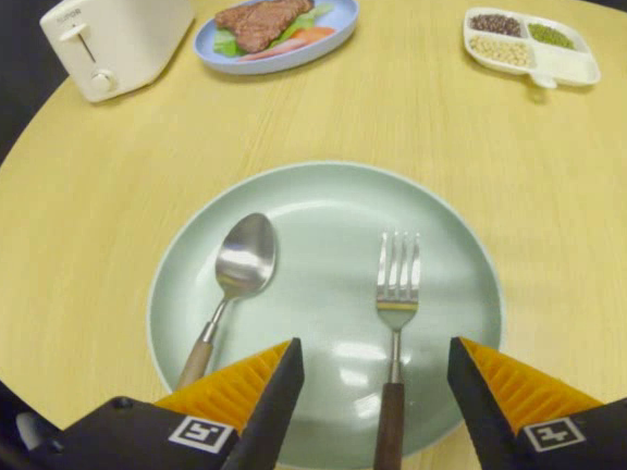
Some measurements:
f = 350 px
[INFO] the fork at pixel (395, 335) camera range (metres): 0.194
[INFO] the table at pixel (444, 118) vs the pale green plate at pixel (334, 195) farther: table
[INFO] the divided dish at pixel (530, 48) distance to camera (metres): 0.278
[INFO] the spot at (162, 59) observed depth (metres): 0.343
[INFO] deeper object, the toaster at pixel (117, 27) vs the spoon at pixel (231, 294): toaster
